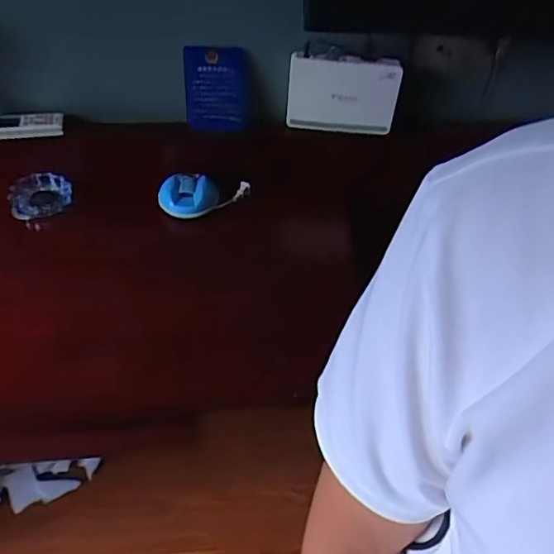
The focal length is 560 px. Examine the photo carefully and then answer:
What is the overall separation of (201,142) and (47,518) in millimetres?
1096

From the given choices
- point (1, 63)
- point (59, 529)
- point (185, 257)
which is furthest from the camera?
point (59, 529)

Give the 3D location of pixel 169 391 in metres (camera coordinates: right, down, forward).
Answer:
(-0.258, 0.273, 1.327)

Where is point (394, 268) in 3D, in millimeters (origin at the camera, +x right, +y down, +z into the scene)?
(61, -5, 290)

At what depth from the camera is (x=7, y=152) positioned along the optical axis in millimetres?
1075

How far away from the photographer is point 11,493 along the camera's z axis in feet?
4.999

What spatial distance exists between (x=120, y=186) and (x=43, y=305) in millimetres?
280

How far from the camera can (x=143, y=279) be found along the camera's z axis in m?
1.156

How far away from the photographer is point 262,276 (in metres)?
1.312

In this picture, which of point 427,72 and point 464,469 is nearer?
point 464,469

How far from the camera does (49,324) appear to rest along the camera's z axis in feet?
3.593

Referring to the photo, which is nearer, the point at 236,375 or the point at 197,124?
the point at 197,124

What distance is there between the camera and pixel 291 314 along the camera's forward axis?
140.1 centimetres

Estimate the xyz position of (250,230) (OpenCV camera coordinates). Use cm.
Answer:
(-5.9, -10.2, 121.9)

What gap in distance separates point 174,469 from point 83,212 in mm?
827

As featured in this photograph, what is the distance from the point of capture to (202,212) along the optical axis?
1.090 m

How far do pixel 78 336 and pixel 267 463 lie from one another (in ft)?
2.361

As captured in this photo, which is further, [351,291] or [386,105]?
[351,291]

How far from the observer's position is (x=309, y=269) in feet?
4.478

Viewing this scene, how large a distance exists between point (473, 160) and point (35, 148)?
100.6cm

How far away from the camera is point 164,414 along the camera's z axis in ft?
4.413

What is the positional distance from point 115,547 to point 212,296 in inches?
28.73

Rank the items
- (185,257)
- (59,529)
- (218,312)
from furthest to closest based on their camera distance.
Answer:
(59,529)
(218,312)
(185,257)
